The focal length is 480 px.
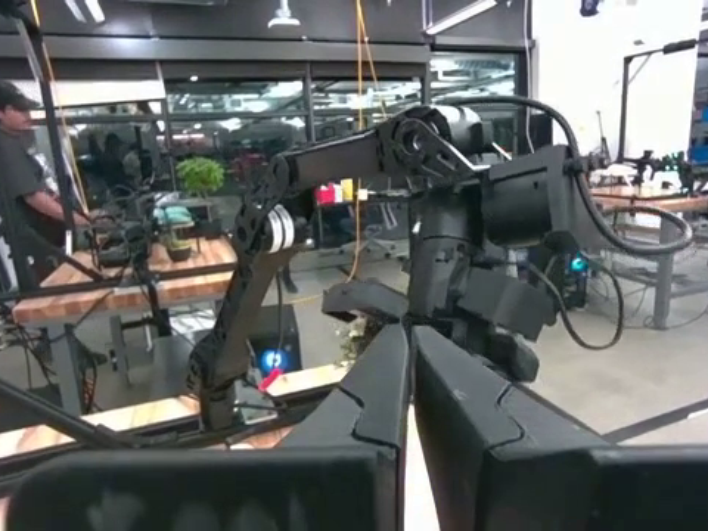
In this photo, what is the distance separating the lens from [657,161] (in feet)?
11.01

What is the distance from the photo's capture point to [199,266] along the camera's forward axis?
1.79 meters

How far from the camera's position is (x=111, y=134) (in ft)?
14.88

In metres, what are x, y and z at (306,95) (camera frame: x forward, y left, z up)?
(4.823, 0.476, 1.710)

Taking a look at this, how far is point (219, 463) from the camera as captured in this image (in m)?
0.04

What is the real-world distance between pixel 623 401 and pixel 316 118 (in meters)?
3.79

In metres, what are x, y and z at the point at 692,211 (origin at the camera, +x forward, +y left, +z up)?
(3.098, -2.268, 0.361)

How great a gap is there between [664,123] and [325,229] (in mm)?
3137

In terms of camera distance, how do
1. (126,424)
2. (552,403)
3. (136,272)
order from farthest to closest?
1. (552,403)
2. (136,272)
3. (126,424)

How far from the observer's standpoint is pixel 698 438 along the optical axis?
1972mm

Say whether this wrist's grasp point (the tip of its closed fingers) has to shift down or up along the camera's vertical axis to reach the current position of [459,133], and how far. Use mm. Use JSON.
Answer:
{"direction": "up", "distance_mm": 123}

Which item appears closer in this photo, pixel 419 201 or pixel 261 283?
pixel 419 201

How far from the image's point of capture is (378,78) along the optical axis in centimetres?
492.4

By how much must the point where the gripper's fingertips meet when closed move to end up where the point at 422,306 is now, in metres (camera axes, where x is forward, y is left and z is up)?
(0.255, -0.037, -0.013)

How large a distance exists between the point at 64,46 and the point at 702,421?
535.2 cm

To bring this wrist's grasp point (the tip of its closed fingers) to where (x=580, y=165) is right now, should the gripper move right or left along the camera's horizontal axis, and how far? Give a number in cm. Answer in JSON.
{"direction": "right", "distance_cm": 14.5}

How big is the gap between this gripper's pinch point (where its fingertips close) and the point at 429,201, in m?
0.30

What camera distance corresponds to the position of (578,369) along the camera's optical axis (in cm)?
263.9

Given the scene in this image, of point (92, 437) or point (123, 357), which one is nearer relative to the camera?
point (92, 437)

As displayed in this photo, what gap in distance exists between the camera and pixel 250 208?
0.56 metres

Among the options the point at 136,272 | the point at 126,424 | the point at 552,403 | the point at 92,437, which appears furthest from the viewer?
the point at 552,403

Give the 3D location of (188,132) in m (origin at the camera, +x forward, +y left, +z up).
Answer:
(4.665, 1.591, 1.285)

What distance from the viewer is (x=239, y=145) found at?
15.723 ft

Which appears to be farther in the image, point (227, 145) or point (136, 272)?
point (227, 145)

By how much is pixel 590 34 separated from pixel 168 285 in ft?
15.51

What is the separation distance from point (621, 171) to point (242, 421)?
12.210 ft

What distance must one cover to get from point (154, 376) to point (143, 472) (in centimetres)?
268.6
